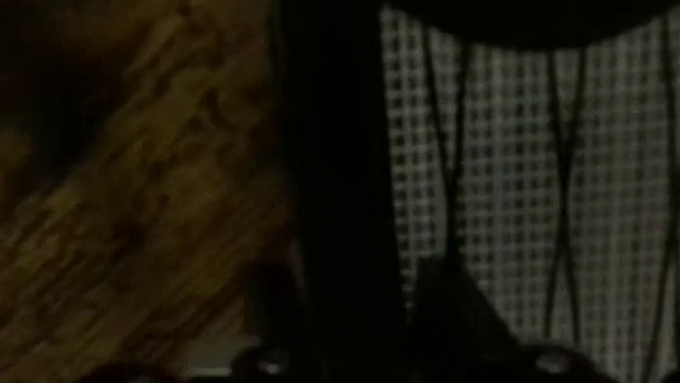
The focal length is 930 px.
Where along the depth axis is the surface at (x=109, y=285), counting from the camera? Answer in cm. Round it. around 17 centimetres
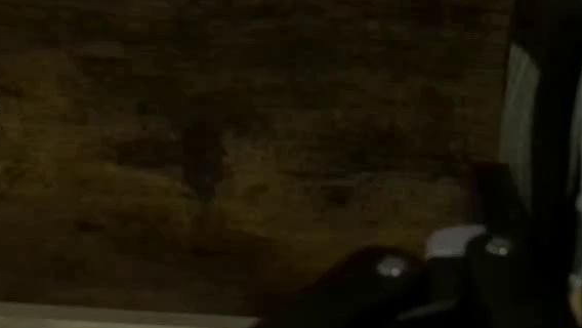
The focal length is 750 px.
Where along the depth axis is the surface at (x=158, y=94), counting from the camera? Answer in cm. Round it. around 46 centimetres
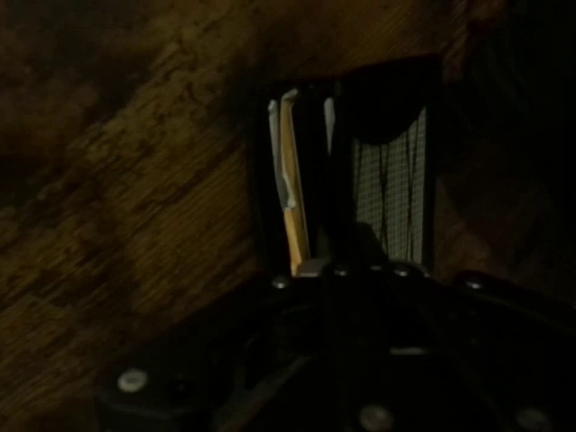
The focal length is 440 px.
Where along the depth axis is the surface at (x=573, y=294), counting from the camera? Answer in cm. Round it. around 32 centimetres
